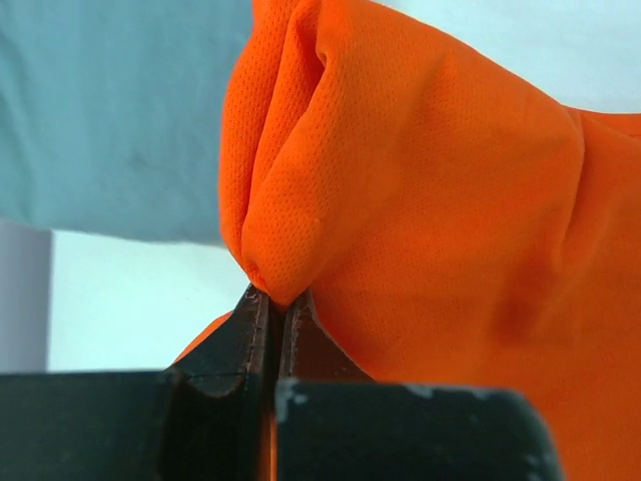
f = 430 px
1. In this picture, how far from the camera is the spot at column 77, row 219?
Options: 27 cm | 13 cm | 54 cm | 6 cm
27 cm
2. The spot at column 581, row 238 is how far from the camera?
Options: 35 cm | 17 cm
17 cm
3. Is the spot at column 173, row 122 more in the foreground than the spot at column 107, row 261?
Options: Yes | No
Yes
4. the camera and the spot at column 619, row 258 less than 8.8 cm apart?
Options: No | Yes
No
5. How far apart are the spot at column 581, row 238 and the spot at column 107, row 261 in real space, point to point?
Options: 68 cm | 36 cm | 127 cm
36 cm
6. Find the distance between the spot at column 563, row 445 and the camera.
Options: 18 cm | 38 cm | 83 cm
18 cm
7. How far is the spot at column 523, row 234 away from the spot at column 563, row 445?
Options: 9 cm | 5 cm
9 cm
